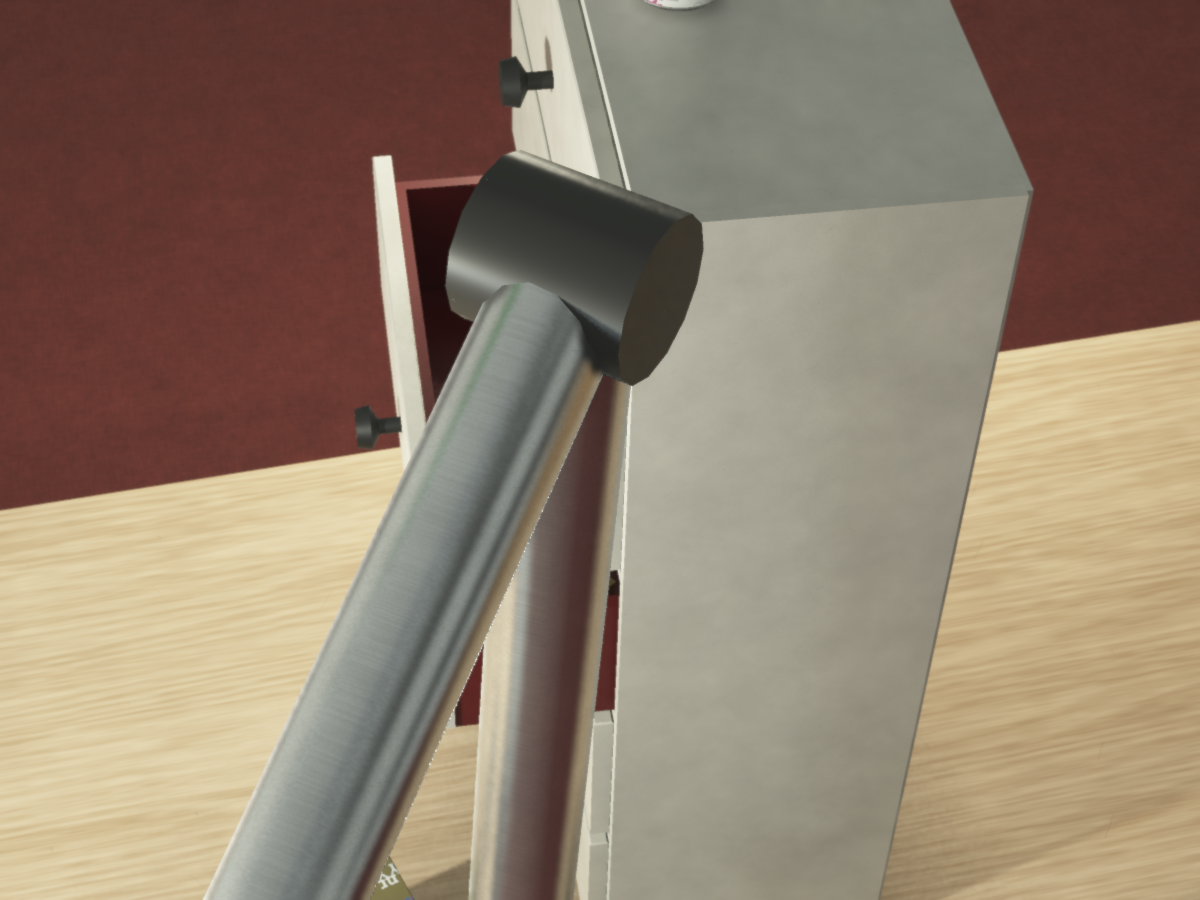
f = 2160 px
How far is pixel (883,85) from where the picture was taken? Reply in plain English.
Answer:
I'd say 105.1cm.
Would you say pixel (111,679) or pixel (624,549) is farther from the camera? Reply in plain English.
Answer:
Pixel (111,679) is farther.
Say whether pixel (728,49) is located less than 190cm from the camera that shot this. Write 1 for yes and 0 for no.
Answer:
1
Find out if pixel (904,811) is farther than 300cm from the camera
Write 1 for yes and 0 for no.
Answer:
0
What depth would a depth sensor at the camera report for pixel (583,337)? Reply in plain English.
Answer:
Somewhere near 81.4cm.
